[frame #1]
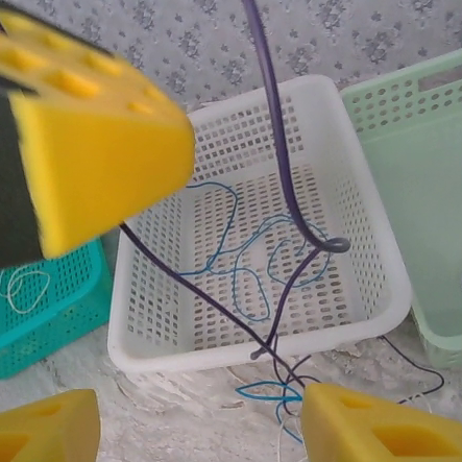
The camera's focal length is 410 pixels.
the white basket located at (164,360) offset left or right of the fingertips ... Left by 2.7 centimeters
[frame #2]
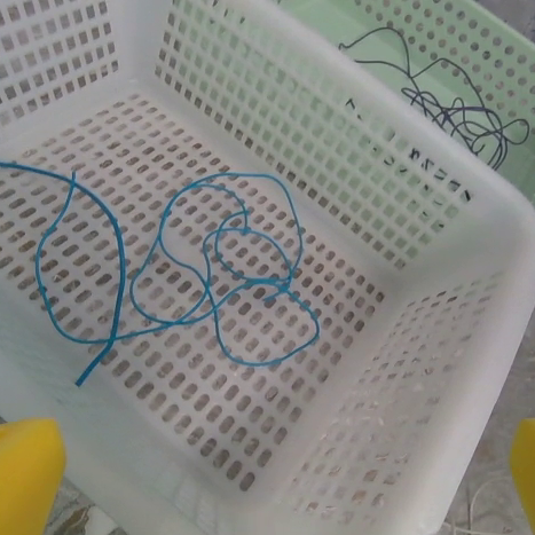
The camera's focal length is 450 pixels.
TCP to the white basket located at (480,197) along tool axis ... 20.1 centimeters
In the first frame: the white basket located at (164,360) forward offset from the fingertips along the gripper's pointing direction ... 20.6 centimeters
